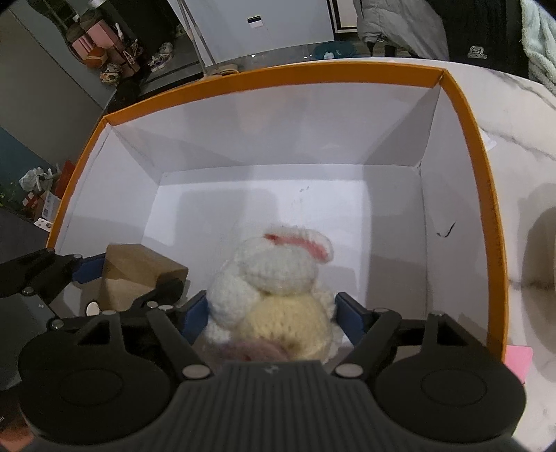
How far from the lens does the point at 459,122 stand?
111 mm

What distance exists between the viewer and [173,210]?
0.889ft

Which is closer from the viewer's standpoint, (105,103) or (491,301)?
(491,301)

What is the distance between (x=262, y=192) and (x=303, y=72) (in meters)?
0.12

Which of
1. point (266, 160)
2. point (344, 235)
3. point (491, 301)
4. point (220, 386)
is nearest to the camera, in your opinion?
point (220, 386)

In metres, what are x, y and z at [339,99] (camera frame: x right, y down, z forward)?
(0.046, -0.097, 0.165)

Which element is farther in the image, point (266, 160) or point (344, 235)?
point (266, 160)

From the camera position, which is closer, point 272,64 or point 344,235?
point 344,235

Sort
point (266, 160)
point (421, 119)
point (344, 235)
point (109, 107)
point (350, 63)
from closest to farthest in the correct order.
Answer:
point (350, 63), point (421, 119), point (344, 235), point (266, 160), point (109, 107)

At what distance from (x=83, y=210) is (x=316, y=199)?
21.6cm

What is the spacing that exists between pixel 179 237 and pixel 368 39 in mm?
708

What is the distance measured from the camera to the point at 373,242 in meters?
0.20

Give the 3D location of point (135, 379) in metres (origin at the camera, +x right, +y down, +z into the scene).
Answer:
(-0.033, 0.035, 0.048)

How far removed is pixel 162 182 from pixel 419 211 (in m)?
0.28

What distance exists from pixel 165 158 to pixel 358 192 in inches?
7.97

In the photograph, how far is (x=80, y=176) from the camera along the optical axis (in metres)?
0.18

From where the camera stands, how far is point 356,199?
0.22 metres

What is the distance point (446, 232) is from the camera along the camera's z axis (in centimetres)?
14.4

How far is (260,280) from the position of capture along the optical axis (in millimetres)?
106

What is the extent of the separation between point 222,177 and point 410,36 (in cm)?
64.7

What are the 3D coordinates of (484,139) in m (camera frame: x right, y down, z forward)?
(0.233, -0.106, 0.205)

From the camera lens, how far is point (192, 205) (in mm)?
267

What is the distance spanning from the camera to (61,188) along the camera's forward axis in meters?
1.30
